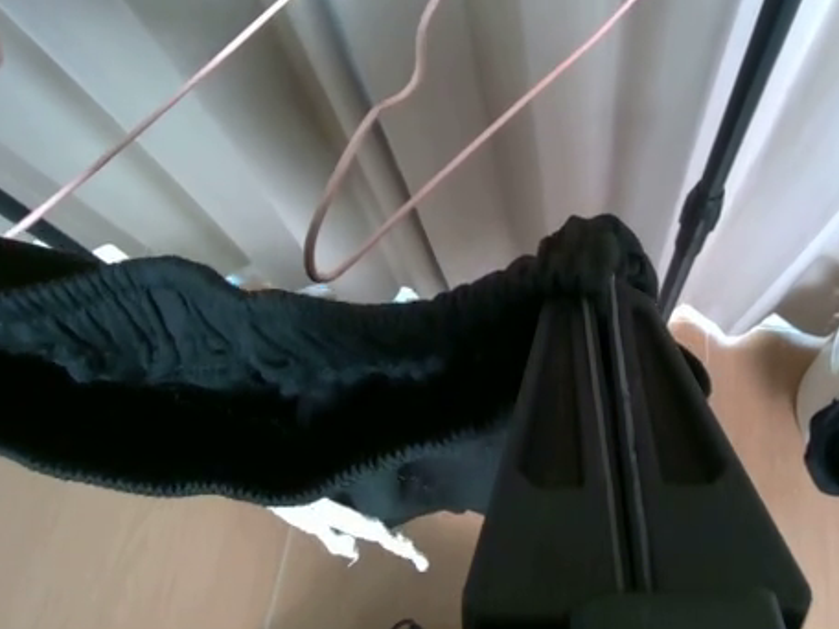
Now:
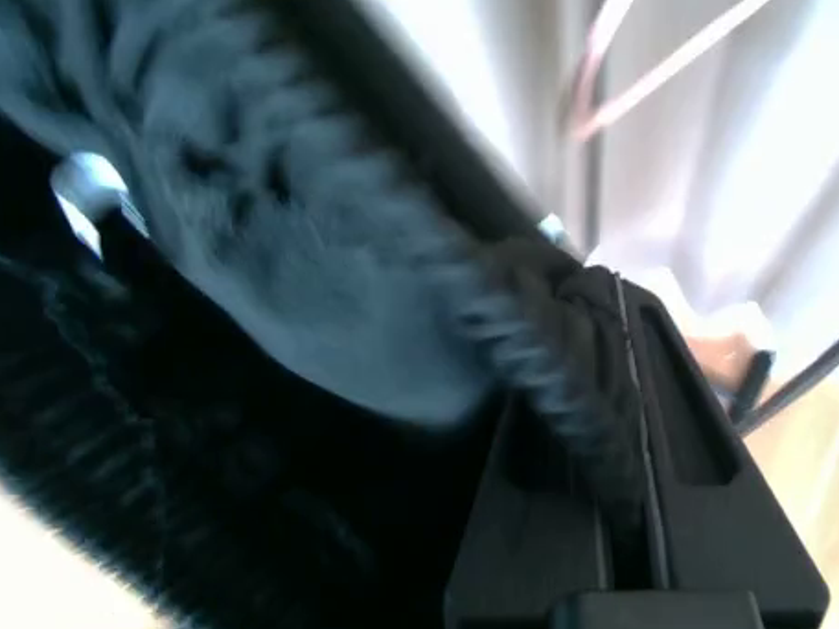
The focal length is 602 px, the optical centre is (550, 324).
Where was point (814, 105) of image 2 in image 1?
[570, 145]
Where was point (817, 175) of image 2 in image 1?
[598, 186]
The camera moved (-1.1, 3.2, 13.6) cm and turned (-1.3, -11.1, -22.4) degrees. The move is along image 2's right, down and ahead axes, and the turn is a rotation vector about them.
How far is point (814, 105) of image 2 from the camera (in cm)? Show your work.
Match in image 1: (570, 145)
Lens distortion: small
Without the rotation = (570, 145) rotated by (1.3, 11.1, 22.4) degrees = (760, 169)
Disparity in y = 169 - 105 = 64 px
Pixels from centre = 169 - 324 = -155 px
Depth = (focal length × move down - pixels from centre × move ahead) / disparity = (602 × 3.2 - (-155) × 13.6) / 64 = (1926.4 - (-2108)) / 64 = 4034.4 / 64 = 63.0 cm
